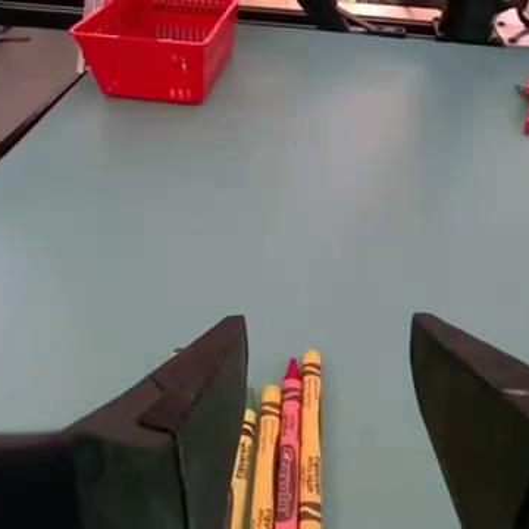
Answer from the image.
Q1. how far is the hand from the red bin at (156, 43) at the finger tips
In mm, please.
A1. 331

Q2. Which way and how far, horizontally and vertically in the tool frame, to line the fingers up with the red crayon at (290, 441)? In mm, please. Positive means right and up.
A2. [-8, -78]

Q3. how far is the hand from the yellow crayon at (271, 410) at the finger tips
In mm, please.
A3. 101

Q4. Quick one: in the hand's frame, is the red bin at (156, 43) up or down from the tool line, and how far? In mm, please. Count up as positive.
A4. 84

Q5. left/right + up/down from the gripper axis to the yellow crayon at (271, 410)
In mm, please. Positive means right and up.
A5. [-16, -73]

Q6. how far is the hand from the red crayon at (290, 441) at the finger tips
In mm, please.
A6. 96

